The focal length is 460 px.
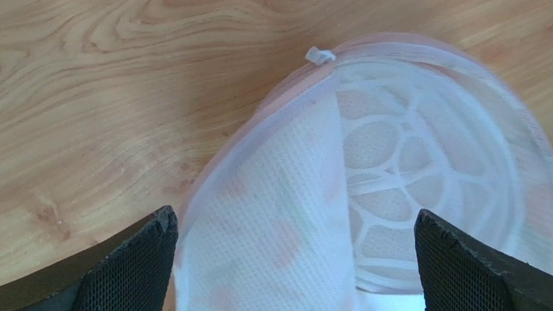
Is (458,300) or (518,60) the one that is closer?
(458,300)

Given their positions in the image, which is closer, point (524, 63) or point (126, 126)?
point (126, 126)

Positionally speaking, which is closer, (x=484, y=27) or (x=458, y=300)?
(x=458, y=300)

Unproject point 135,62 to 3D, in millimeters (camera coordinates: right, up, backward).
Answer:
(-87, 57, -286)

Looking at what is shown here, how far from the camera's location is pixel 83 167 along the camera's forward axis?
0.294 m

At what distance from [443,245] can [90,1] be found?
0.817 feet

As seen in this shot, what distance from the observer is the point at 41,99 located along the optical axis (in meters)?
0.283

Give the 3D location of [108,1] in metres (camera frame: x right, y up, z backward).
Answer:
(-0.100, 0.092, -0.277)

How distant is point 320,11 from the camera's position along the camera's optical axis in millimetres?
294

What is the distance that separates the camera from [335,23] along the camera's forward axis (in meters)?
0.296

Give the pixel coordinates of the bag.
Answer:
[284, 240]

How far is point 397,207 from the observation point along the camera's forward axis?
296mm

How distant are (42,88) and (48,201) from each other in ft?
0.233

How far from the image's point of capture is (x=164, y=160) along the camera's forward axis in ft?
0.983

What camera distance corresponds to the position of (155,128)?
0.295 m

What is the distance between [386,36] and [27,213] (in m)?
0.260

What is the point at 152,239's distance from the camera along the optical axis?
0.410 feet
